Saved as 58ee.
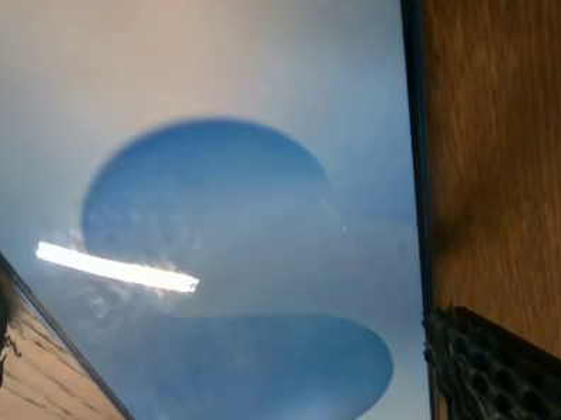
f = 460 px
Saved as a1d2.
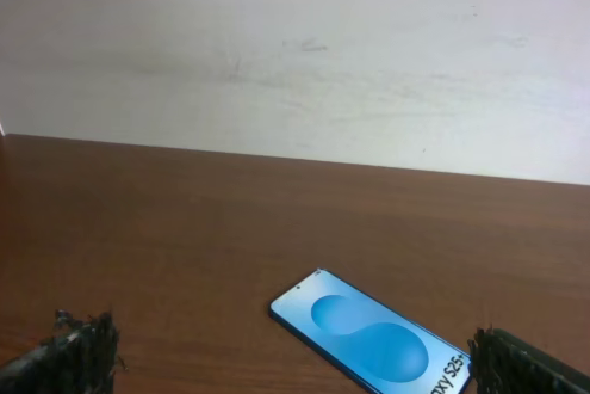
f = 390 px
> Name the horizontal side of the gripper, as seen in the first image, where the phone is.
left
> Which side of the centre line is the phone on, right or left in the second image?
right
